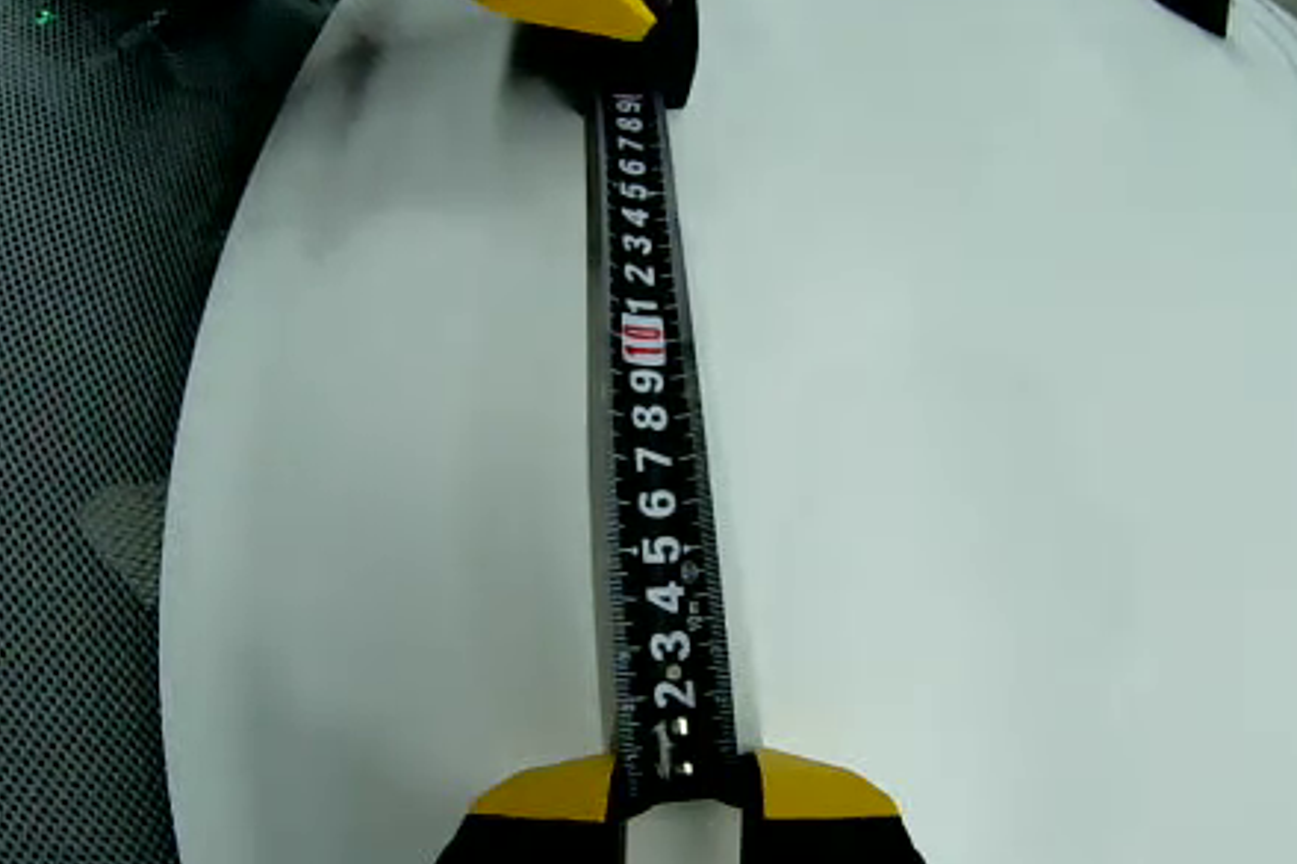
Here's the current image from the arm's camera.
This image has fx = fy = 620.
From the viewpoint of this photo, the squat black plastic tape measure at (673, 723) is 10.8 cm away.
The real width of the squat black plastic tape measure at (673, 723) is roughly 2.1 cm.
